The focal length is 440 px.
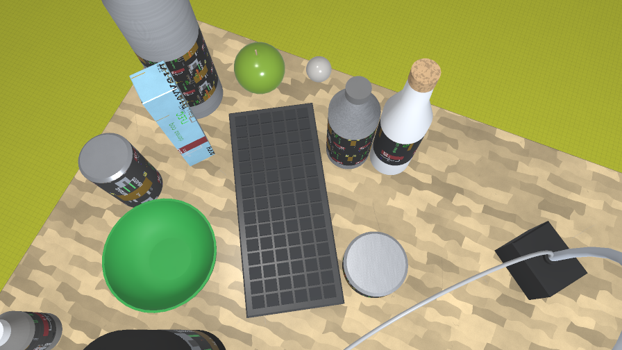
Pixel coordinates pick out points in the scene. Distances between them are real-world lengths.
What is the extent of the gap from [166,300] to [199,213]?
121 millimetres

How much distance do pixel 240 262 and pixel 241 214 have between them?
6.6 cm

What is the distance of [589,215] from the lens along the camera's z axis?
629mm

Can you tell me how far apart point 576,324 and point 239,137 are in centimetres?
52.8

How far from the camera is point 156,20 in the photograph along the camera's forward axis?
1.555 feet

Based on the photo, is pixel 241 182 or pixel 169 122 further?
pixel 241 182

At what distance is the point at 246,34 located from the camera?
4.872 feet

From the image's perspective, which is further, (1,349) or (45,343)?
(45,343)

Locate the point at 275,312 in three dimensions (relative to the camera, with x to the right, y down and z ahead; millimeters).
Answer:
(-46, 179, 577)

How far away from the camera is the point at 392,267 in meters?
0.57

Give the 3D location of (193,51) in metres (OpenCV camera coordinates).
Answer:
(-0.148, -0.155, 0.554)

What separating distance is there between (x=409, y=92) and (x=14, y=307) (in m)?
0.58

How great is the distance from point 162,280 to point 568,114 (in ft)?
4.30

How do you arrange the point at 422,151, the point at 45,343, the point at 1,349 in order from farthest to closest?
the point at 422,151
the point at 45,343
the point at 1,349

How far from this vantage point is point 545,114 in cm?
137.4

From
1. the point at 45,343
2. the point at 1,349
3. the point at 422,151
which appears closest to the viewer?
the point at 1,349

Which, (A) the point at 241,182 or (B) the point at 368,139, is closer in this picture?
(B) the point at 368,139

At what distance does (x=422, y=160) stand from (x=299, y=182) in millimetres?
188

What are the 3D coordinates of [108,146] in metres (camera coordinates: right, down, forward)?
(-0.248, -0.035, 0.539)

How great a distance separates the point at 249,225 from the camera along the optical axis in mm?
615

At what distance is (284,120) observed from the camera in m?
0.67

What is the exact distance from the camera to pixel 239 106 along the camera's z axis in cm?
69.3

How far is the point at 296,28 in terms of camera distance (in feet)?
4.89
